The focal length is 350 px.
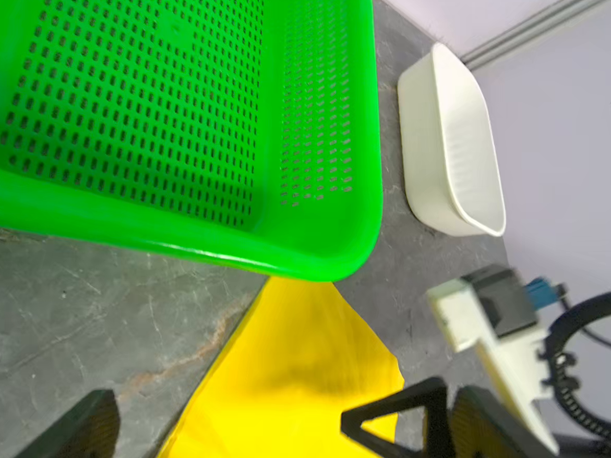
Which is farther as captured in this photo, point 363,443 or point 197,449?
point 363,443

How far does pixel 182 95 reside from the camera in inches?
9.95

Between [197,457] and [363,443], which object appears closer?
[197,457]

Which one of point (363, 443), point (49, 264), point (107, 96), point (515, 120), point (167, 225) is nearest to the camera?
point (167, 225)

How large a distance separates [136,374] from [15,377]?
0.199ft

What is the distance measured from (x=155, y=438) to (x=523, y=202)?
73.4 centimetres

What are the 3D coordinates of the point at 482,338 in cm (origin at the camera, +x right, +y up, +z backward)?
(9.4, -5.5, -20.2)

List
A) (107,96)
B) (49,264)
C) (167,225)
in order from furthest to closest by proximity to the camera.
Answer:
(107,96) > (49,264) > (167,225)

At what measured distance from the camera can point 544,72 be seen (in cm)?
70.3

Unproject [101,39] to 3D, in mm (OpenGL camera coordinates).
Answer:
(-137, 119, -218)

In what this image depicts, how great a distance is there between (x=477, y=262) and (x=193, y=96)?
0.50m

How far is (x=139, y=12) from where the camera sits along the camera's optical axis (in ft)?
0.79

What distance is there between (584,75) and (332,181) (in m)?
0.67

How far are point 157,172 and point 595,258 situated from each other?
722 millimetres

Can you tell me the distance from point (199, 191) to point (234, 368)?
0.12 meters

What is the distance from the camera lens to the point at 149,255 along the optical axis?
0.23 meters

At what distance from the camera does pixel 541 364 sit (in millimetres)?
213

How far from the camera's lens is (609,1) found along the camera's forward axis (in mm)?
638

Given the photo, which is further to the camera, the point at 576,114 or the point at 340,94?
the point at 576,114

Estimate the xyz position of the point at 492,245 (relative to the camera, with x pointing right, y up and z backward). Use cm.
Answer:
(31.9, -2.5, -64.1)

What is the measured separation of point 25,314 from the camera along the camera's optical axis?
7.04 inches

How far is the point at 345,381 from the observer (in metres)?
0.33

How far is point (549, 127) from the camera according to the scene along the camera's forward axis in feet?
2.27
